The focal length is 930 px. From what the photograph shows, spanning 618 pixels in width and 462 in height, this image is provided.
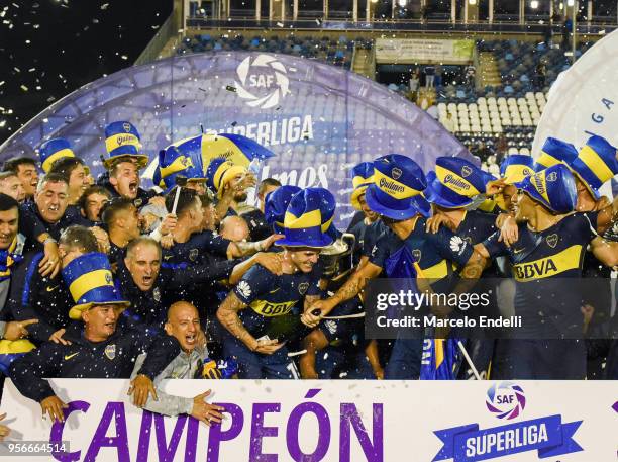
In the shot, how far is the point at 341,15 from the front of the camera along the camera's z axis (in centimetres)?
2042

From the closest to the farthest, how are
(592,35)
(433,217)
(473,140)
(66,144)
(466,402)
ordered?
(466,402) → (433,217) → (66,144) → (473,140) → (592,35)

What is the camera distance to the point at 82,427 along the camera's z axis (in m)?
4.16

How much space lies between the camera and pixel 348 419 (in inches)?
164

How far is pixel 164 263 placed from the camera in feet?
16.5

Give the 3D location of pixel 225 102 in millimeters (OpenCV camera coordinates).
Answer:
(-833, -1283, 9312)

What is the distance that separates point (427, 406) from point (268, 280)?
1.04m

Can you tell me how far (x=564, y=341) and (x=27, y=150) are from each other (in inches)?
241

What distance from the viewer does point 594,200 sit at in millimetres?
4816

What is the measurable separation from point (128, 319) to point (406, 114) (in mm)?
5256

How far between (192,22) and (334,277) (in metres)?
11.8

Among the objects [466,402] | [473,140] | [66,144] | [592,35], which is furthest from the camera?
[592,35]

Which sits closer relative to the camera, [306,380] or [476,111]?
[306,380]

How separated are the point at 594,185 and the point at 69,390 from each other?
281cm

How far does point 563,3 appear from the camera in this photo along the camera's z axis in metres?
19.1

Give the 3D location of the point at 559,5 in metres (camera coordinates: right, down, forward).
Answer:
(5.15, -4.62, 19.09)

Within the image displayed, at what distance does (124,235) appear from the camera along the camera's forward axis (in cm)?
497

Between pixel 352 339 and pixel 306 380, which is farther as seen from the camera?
pixel 352 339

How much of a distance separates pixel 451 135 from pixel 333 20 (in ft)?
38.5

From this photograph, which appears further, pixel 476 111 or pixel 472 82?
pixel 472 82

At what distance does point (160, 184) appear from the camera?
20.8ft

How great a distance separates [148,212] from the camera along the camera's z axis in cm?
573

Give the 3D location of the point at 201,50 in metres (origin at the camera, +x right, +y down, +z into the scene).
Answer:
(-1.84, -3.10, 15.97)
